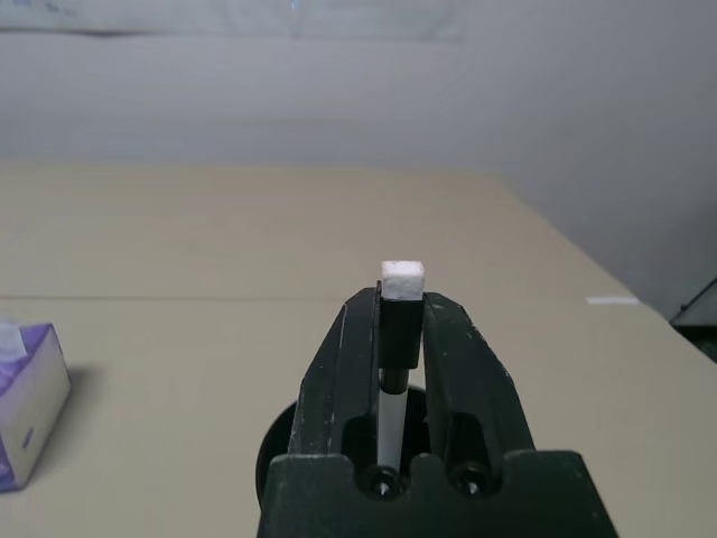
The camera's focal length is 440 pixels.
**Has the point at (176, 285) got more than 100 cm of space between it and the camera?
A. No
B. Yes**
A

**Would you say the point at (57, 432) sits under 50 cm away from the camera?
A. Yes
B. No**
A

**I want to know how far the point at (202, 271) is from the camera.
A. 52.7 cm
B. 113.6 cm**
A

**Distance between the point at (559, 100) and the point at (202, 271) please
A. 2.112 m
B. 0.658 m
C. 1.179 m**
C

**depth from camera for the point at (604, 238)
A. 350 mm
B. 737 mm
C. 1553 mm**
C

